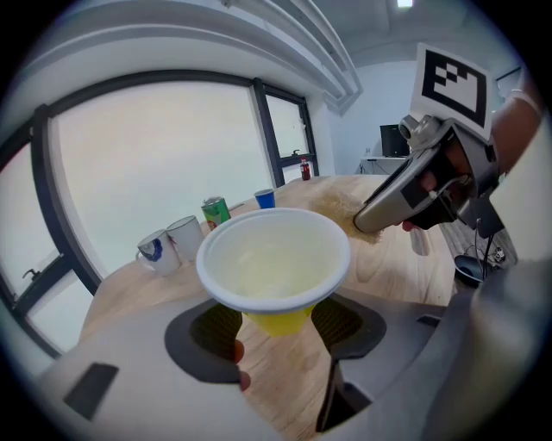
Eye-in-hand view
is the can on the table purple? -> no, it's mostly green
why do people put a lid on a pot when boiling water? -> it keeps the heat in so the water boils faster.
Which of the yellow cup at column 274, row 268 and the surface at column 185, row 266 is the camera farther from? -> surface at column 185, row 266
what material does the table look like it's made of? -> wood
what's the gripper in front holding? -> a yellow cup with a white rim
